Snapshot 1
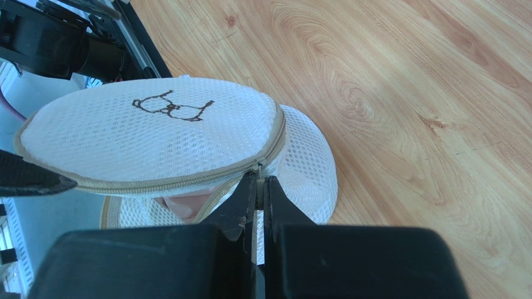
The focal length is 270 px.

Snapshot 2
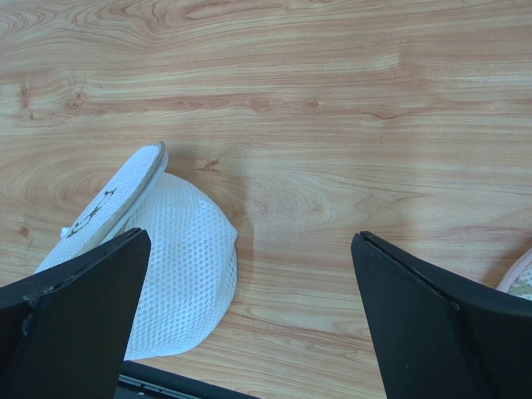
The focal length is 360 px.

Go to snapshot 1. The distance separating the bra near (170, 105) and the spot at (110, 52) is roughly 293 mm.
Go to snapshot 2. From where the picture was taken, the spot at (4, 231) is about 430 mm away.
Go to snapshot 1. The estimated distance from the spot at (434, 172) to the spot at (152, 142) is 229 mm.
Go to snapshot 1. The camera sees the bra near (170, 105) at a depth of 184 mm.
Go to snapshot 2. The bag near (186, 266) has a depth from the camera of 272 mm.
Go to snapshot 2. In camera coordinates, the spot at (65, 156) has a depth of 403 mm.
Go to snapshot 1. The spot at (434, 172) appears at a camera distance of 236 mm.
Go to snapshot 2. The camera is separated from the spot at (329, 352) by 295 mm.
